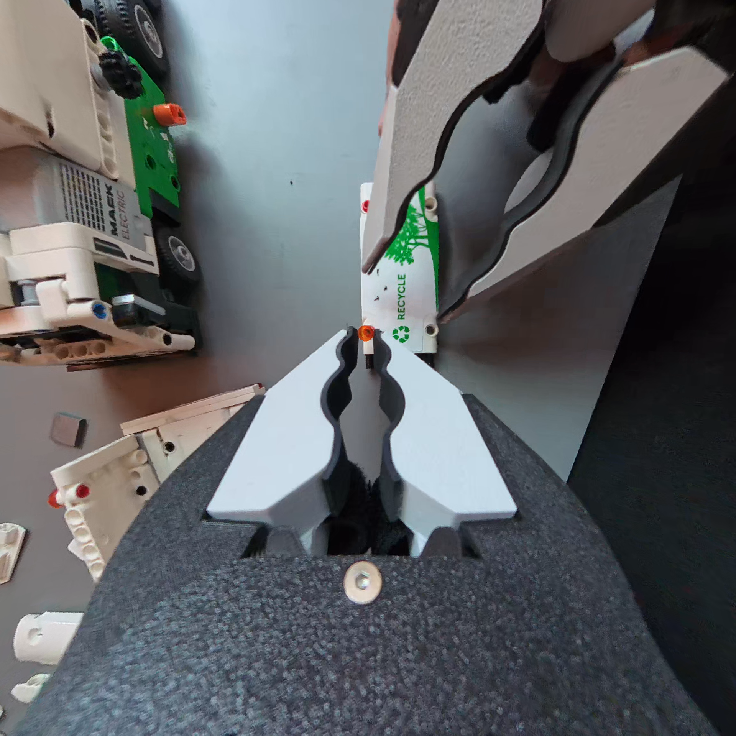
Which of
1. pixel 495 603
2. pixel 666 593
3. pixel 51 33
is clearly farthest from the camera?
pixel 666 593

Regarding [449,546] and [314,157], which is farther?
[314,157]

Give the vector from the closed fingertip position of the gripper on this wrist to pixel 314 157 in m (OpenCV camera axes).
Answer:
(-0.029, -0.099, 0.014)

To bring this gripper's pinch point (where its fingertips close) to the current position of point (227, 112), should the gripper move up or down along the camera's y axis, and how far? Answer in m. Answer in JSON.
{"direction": "up", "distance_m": 0.124}

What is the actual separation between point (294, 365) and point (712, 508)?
0.196 meters

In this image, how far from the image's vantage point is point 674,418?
0.463 ft

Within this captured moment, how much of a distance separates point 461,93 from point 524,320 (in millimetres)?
111

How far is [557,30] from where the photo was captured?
9.3 cm

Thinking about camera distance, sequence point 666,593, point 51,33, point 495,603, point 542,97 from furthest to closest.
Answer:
point 542,97 → point 666,593 → point 51,33 → point 495,603

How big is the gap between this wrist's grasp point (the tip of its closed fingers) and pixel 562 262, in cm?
11.3

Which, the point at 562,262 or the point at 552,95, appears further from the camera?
the point at 562,262

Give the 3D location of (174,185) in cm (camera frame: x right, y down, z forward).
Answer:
(-9.9, -9.3, 15.8)

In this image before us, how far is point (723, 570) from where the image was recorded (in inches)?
4.69

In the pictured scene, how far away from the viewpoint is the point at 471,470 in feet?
0.239

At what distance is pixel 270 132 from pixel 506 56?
0.429ft

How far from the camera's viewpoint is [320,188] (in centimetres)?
16.8

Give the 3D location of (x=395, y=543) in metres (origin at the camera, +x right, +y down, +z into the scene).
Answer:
(0.014, 0.093, 0.163)

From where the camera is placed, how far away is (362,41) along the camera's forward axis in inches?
6.43

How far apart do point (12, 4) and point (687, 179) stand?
0.276 m

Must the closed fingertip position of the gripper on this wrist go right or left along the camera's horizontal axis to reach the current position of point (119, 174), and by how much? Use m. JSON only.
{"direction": "left", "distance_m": 0.096}

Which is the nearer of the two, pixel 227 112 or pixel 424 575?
pixel 424 575

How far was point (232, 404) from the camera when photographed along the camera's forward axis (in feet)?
0.517

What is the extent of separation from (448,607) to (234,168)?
0.208 m

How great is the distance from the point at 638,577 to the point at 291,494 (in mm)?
167

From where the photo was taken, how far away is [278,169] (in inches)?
6.61

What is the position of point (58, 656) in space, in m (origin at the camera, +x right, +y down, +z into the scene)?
(-0.174, 0.162, 0.173)

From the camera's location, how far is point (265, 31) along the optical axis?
6.48 inches
